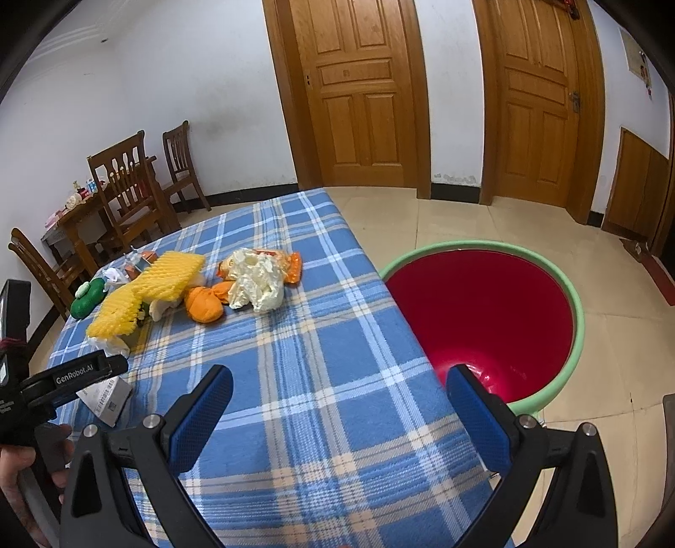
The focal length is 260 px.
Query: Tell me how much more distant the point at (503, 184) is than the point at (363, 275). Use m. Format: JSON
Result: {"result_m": 1.30}
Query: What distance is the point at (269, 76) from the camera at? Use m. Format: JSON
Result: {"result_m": 1.30}
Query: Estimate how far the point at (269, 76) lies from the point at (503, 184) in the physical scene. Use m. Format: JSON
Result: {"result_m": 1.88}
